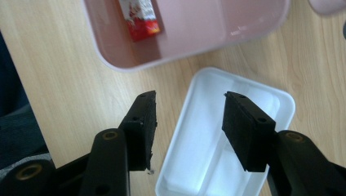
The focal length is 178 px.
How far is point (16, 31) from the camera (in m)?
0.256
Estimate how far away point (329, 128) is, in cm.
29.6
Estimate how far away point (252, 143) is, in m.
0.074
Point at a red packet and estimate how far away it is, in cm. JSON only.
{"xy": [140, 18], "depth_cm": 23.4}
